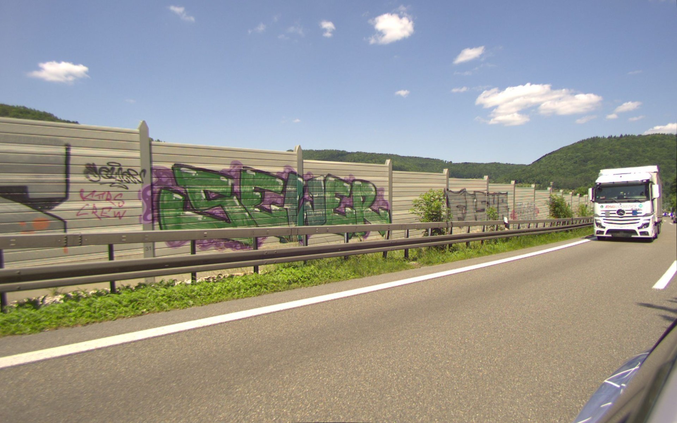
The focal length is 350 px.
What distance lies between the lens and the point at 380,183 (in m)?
12.3

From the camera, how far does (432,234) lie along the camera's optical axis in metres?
11.4

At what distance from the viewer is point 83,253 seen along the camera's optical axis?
268 inches

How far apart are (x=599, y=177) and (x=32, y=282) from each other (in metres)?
24.3

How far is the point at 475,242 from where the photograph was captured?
14.6m

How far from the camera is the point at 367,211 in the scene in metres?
11.9

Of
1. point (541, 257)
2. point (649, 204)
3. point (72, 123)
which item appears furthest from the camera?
point (649, 204)

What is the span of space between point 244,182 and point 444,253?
6.72 metres

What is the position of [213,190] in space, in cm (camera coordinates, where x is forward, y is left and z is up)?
(838, 289, 39)

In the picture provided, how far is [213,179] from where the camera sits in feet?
27.6

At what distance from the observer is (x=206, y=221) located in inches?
328

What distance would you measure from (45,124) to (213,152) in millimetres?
3121

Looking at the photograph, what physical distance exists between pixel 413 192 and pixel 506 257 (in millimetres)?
3976

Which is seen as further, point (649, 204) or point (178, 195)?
point (649, 204)

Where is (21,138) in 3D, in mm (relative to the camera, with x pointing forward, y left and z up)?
(6172, 5506, 1178)

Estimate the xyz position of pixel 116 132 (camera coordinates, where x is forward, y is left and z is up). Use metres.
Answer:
(7.09, 4.41, 1.46)

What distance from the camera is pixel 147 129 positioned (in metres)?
7.40

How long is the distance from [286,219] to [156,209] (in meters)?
3.36

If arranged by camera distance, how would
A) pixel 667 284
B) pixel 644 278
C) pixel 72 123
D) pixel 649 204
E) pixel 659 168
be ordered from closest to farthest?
pixel 72 123 → pixel 667 284 → pixel 644 278 → pixel 649 204 → pixel 659 168

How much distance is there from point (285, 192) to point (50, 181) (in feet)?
16.5

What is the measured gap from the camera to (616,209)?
733 inches

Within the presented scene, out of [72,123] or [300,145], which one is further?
[300,145]
